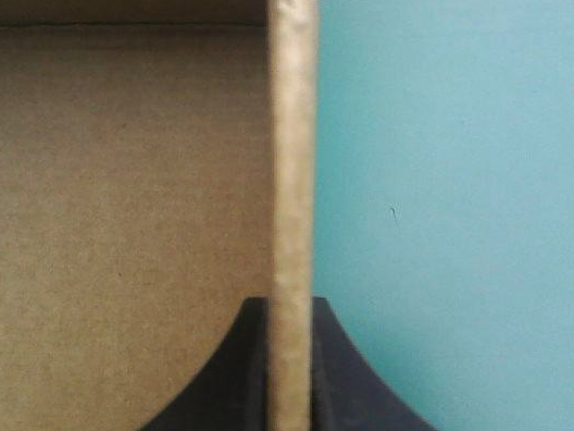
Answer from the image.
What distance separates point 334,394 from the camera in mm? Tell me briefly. Somewhere near 81 mm.
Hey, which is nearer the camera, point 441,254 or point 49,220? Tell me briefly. I'd say point 49,220.
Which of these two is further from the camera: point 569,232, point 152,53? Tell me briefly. Point 569,232, it's more distant.
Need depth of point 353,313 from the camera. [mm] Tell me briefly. It's about 373 mm away.
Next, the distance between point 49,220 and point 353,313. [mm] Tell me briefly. It's about 243 mm.
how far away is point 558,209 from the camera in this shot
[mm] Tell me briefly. I'd say 366 mm.
